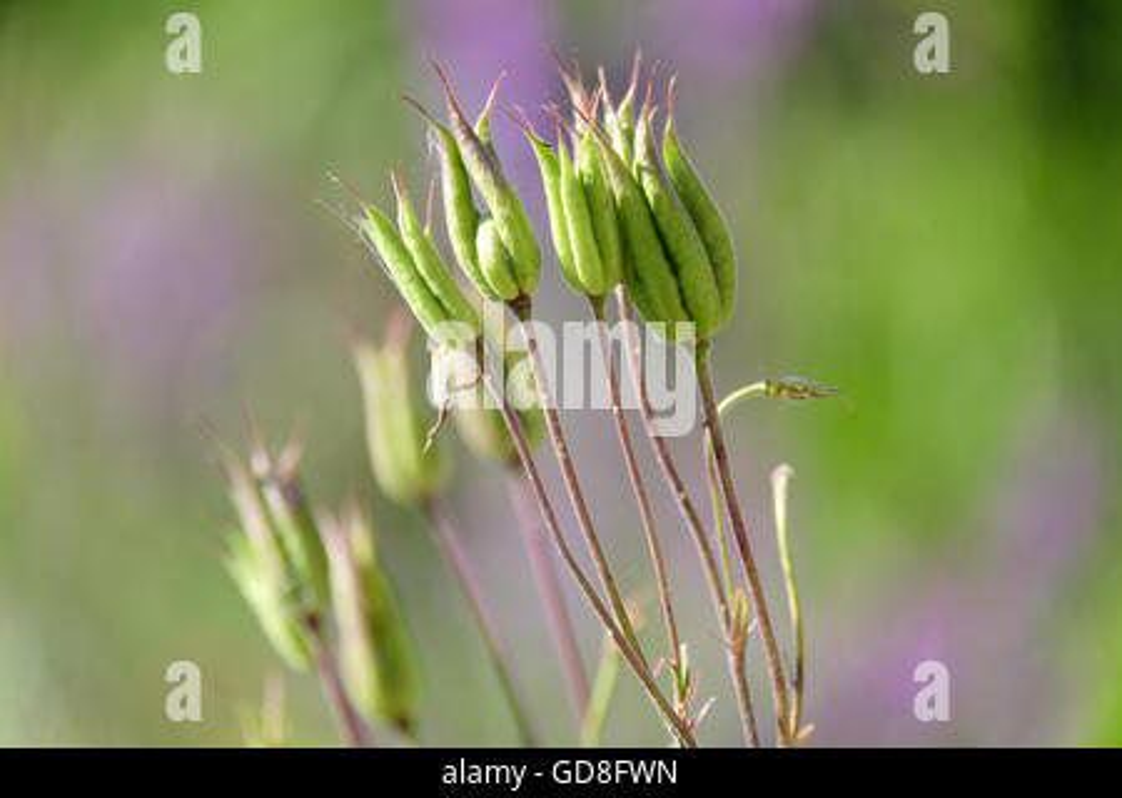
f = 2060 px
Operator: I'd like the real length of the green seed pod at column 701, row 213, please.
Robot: 1.0 in
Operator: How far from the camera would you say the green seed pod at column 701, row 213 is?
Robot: 8.1 in
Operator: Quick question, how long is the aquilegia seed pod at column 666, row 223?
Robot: 1.1 in
